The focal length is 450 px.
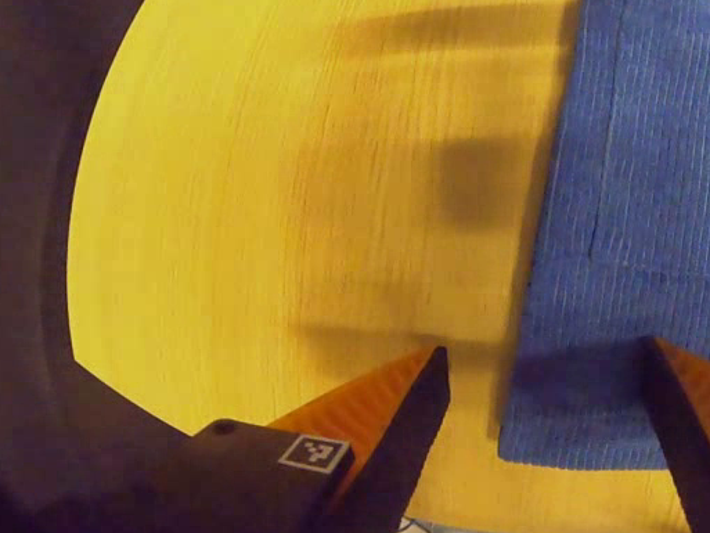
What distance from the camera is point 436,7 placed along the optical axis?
171mm

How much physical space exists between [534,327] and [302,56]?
18.6cm

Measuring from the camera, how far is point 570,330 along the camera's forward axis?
0.457 ft

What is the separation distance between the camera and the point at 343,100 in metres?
0.193

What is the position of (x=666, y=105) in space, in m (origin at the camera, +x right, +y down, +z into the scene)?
(0.105, -0.064, 0.116)

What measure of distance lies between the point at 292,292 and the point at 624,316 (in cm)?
14.1

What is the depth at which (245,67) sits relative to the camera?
0.233 metres

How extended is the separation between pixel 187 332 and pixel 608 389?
22.1cm

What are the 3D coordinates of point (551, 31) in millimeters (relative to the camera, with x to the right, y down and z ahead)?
(72, -109, 142)

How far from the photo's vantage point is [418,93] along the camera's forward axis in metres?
0.172

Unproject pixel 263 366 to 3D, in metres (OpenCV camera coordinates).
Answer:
(-0.049, 0.056, 0.217)

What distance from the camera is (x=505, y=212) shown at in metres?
0.152

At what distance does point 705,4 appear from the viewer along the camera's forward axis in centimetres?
10.2

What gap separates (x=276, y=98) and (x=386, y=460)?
19.2cm

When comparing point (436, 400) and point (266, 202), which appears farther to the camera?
point (266, 202)

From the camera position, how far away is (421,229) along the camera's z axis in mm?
170

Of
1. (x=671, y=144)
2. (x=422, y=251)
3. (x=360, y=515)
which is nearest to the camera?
(x=360, y=515)

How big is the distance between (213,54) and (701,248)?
29.5 centimetres

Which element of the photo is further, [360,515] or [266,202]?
[266,202]

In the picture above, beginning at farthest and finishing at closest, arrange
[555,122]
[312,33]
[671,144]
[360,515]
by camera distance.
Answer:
1. [312,33]
2. [555,122]
3. [671,144]
4. [360,515]

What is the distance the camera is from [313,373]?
20.1 cm

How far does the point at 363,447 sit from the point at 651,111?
152mm

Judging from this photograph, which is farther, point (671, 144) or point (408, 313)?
point (408, 313)
